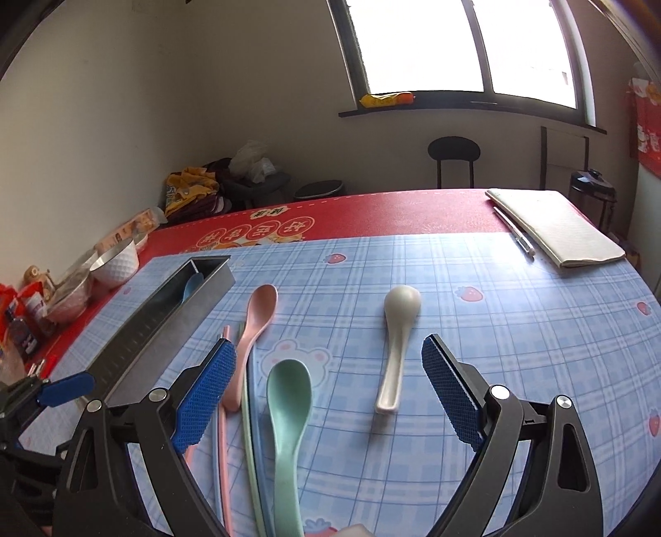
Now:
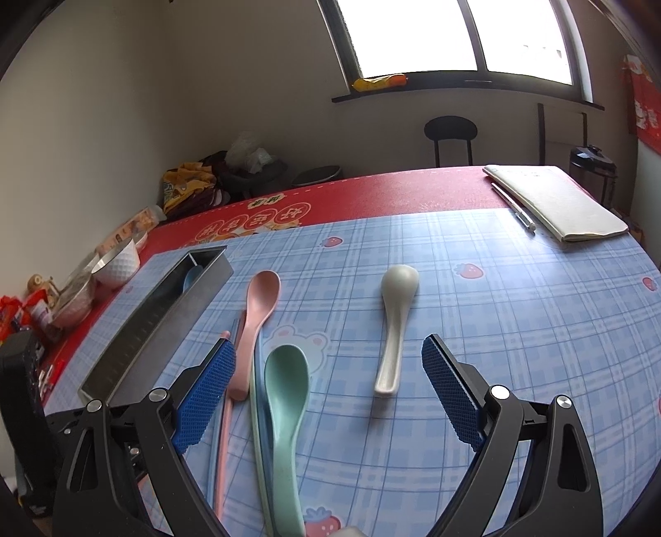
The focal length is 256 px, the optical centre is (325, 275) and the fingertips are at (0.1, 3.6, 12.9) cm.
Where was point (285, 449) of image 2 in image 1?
[287, 462]
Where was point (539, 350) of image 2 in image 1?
[534, 372]
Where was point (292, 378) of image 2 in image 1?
[295, 392]
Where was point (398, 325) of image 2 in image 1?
[400, 345]
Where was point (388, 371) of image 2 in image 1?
[390, 390]
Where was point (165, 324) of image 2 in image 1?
[165, 330]
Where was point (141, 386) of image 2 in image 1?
[138, 389]
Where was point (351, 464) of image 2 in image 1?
[351, 477]
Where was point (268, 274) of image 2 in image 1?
[266, 287]
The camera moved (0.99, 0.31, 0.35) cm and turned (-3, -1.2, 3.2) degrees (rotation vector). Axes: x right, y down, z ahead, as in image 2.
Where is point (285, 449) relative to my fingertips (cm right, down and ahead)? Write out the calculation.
Same point in image 1: (287, 462)
Lens distortion: too large to triangulate
Depth by eye ~ 13.0 cm
Right of the camera ~ -2.5 cm
Down from the camera ~ 10.8 cm
Offset = (right, down, depth) - fingertips = (-2.5, 10.8, 13.0) - (0.1, 3.6, 12.9) = (-2.6, 7.2, 0.1) cm
Between the fingers? no
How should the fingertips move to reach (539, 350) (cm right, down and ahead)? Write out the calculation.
Same point in image 1: (534, 372)
Lens distortion: too large to triangulate
Depth by eye ~ 13.9 cm
Right of the camera ~ 16.4 cm
Down from the camera ~ 5.8 cm
Offset = (right, down, depth) - fingertips = (16.4, 5.8, 13.9) - (0.1, 3.6, 12.9) = (16.3, 2.2, 1.0) cm
Between the fingers? no
